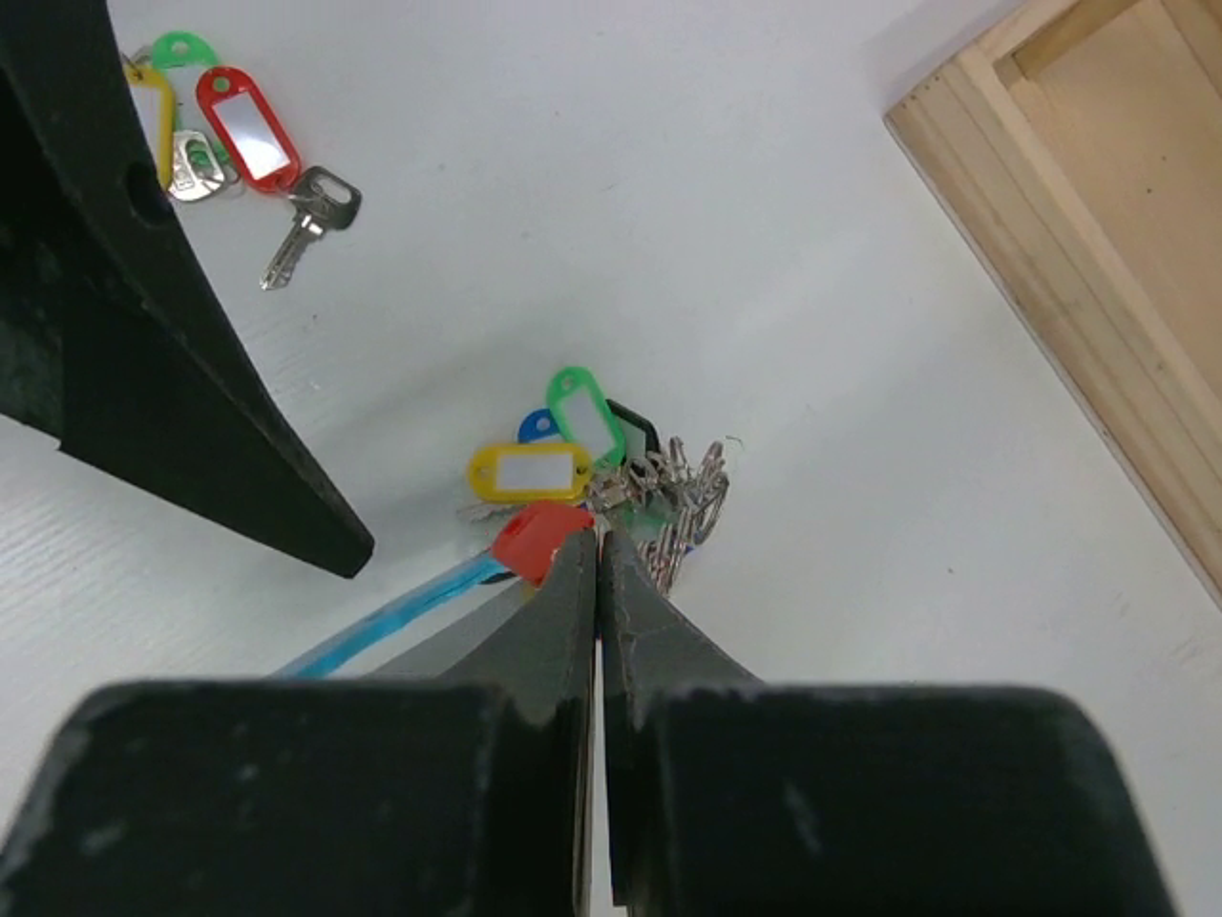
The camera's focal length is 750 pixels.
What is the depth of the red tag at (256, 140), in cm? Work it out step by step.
Real span ≈ 5.0 cm
Endpoints: (211, 68), (287, 190)
Span in the image = √((287 - 211)² + (190 - 68)²) = 144 px
Distance from the camera = focal length · real span / span in the image = 750 · 5.0 / 144 = 26.0 cm
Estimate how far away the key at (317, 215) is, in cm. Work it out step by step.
Real span ≈ 4.9 cm
Endpoints: (281, 287), (337, 176)
Span in the image = √((337 - 281)² + (287 - 176)²) = 124 px
Distance from the camera = focal length · real span / span in the image = 750 · 4.9 / 124 = 29.6 cm
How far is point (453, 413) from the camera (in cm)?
29.1
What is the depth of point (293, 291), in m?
0.28
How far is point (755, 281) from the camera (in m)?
0.34
